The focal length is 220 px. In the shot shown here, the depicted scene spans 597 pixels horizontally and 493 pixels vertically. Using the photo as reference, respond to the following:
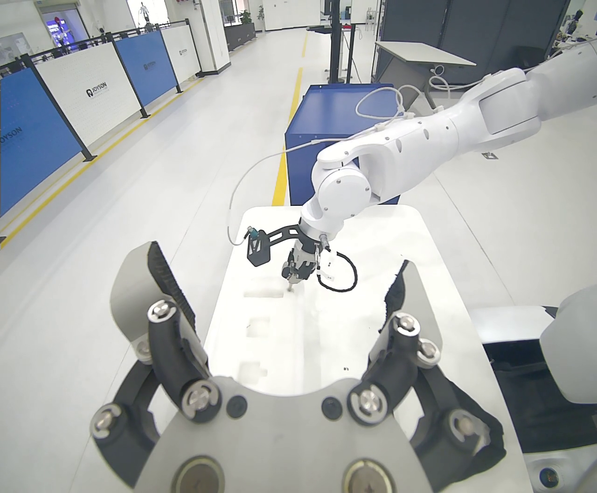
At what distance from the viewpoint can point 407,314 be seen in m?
0.085

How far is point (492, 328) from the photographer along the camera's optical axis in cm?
68.3

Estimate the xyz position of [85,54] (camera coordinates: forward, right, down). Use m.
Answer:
(2.320, -2.361, -2.273)

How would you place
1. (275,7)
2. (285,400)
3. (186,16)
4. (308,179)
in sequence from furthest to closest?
(275,7) > (186,16) > (308,179) > (285,400)

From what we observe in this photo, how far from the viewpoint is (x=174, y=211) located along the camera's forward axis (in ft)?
5.881

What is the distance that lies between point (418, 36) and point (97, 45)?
13.440 feet

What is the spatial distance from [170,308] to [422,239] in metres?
0.720

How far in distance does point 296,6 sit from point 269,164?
20.966 ft

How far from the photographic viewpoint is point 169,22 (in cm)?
387.8

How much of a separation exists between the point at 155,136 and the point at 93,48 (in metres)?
1.221

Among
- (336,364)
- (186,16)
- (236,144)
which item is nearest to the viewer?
(336,364)

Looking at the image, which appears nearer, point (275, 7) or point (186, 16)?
point (186, 16)

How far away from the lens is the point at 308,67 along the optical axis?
14.648ft

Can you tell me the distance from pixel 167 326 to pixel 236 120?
3.363 m

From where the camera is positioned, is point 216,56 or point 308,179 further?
point 216,56

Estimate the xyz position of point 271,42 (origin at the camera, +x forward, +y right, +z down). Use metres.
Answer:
(5.857, -0.418, -5.678)

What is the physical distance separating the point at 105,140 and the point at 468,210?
413.7cm

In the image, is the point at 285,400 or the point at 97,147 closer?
the point at 285,400

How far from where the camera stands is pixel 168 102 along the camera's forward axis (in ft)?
12.229

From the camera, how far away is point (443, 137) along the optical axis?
0.283 metres

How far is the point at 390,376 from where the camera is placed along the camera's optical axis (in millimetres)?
67

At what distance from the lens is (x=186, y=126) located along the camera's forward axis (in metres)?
2.937

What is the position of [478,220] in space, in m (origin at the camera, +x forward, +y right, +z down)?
(1.541, 1.378, -0.203)
